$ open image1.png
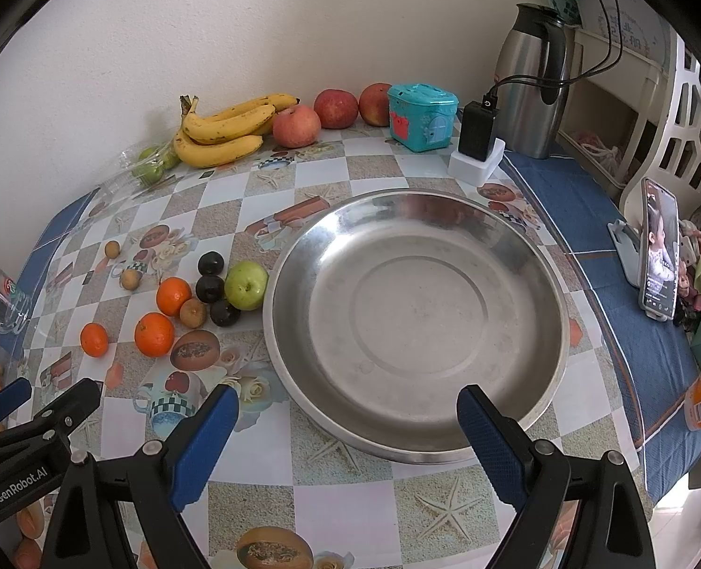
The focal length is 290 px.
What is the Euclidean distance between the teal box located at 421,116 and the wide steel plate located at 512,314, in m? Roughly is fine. 0.27
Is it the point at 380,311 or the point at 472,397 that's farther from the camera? point at 380,311
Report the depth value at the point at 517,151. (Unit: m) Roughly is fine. 0.38
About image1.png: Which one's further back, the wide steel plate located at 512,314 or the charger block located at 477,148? charger block
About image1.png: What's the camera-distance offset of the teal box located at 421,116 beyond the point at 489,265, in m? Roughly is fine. 0.08
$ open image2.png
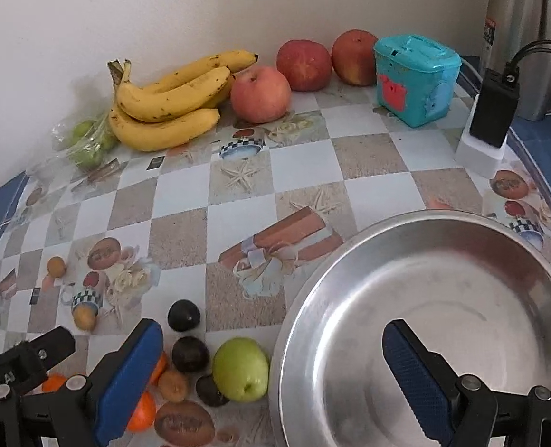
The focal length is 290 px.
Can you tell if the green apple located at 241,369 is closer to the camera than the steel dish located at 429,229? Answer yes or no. Yes
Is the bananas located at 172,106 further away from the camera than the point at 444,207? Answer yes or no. Yes
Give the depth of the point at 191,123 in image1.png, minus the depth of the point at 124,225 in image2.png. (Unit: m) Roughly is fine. 0.07
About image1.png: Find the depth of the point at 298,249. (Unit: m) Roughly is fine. 0.23
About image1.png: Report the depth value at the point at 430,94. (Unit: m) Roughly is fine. 0.30
